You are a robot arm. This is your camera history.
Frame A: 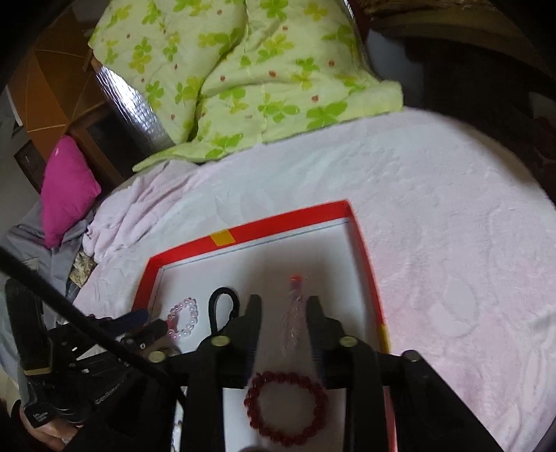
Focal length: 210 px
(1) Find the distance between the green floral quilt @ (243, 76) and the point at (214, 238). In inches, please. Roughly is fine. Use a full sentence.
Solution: The distance separating the green floral quilt @ (243, 76) and the point at (214, 238) is roughly 21 in.
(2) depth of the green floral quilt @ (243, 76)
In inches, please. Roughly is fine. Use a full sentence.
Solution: The distance between the lens and the green floral quilt @ (243, 76) is 18 in.
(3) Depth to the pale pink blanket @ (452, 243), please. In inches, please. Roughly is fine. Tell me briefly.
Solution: The pale pink blanket @ (452, 243) sits 6 in from the camera.
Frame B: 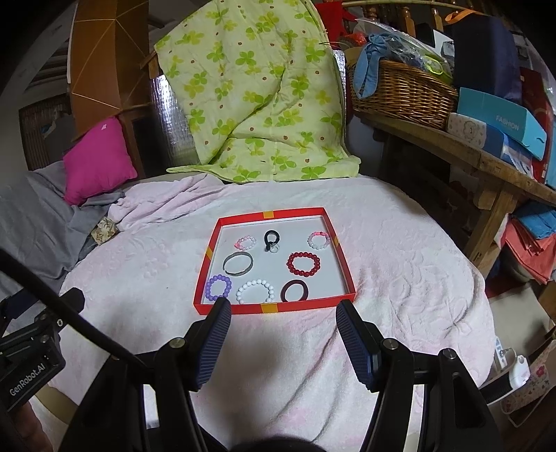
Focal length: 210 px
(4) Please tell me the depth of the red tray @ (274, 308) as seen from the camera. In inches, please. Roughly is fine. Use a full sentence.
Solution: Looking through the camera, the red tray @ (274, 308) is about 13 in away.
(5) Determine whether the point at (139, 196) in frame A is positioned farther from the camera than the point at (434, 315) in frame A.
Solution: Yes.
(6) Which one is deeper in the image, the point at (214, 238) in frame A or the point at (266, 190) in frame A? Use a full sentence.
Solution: Seen from the camera, of the point at (266, 190) in frame A and the point at (214, 238) in frame A the further one is the point at (266, 190) in frame A.
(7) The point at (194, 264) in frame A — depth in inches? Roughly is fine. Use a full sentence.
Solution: The distance from the camera to the point at (194, 264) in frame A is 10 in.
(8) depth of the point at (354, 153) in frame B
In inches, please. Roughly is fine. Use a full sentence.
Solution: The z-distance from the camera to the point at (354, 153) in frame B is 41 in.
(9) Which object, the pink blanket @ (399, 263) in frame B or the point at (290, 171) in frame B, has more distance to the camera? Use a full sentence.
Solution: Of the pink blanket @ (399, 263) in frame B and the point at (290, 171) in frame B, the more distant from the viewpoint is the point at (290, 171) in frame B.
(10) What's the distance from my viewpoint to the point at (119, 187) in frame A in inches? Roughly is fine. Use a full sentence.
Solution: The z-distance from the camera to the point at (119, 187) in frame A is 23 in.
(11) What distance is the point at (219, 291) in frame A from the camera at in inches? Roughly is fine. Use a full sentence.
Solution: Along the camera's viewing axis, the point at (219, 291) in frame A is 8 in out.
